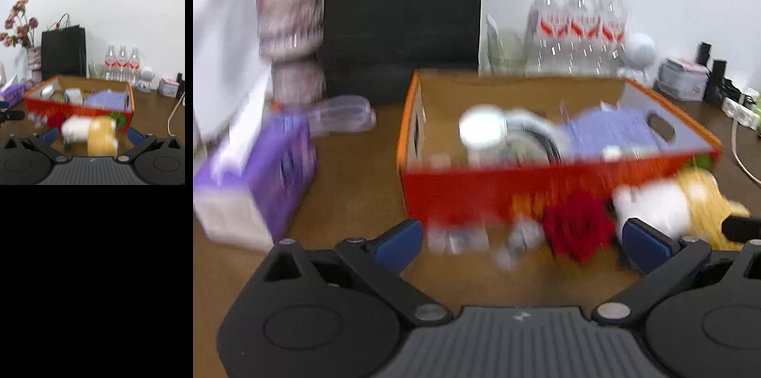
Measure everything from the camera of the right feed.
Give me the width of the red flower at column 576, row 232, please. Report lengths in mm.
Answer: 54 millimeters.
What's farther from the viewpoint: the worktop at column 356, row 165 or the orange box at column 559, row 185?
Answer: The worktop.
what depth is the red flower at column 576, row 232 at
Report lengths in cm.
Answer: 24.1 centimeters.
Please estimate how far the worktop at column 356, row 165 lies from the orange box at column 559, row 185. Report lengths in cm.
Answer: 23.5 centimeters.
